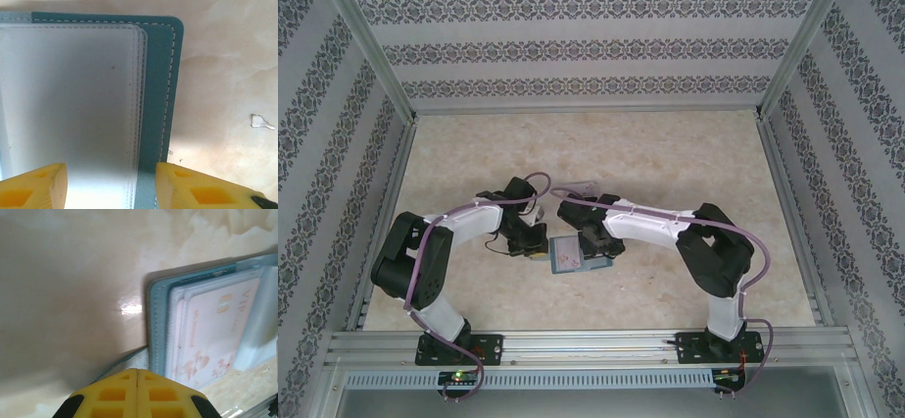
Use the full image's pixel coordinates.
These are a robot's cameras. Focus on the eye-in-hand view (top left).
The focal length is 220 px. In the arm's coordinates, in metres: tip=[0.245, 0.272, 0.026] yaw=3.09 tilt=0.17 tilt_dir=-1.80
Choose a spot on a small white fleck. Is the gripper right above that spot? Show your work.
Small white fleck: at (262, 121)
Where the gripper would land: (110, 153)
Offset right in the picture ≈ 0.079 m
Offset up in the picture ≈ 0.012 m
Picture right, in the arm's axes = (cos(yaw), sin(yaw)) = (cos(3.09), sin(3.09)) = (-0.999, 0.052)
Picture up, in the arm's axes = (-sin(yaw), cos(yaw)) = (-0.052, -0.999)
Move = offset right × picture right + offset up × picture up = 0.079 × (-0.999, 0.052) + 0.012 × (-0.052, -0.999) = (-0.080, -0.008) m
New position = tip + move = (0.245, 0.272) + (-0.080, -0.008) = (0.165, 0.264) m
Length of the move = √((-0.080)² + (-0.008)²) = 0.080 m
Lined up (within 0.02 m)? 0.080 ≥ 0.02, so no
